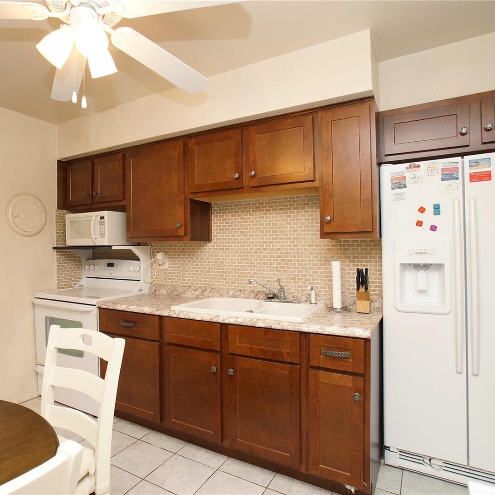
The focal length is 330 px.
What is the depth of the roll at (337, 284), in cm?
213.4
